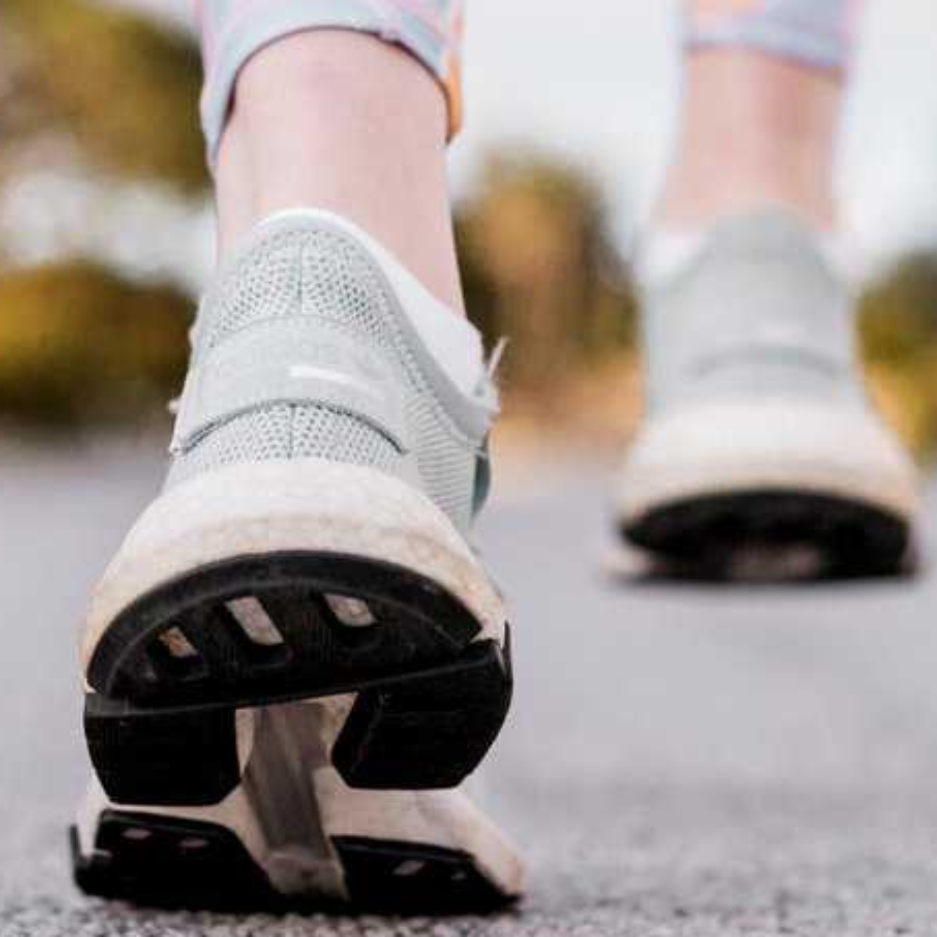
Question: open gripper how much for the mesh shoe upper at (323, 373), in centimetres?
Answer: 7.3 centimetres.

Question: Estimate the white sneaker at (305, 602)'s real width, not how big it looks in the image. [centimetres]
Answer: 8.6 centimetres.

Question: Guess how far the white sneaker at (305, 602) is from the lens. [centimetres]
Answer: 72.2 centimetres.

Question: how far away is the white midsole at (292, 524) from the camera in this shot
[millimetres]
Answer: 719 millimetres.

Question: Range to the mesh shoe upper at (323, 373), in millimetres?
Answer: 767 millimetres.

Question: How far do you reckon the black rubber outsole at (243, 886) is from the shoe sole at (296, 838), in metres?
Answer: 0.018 metres.

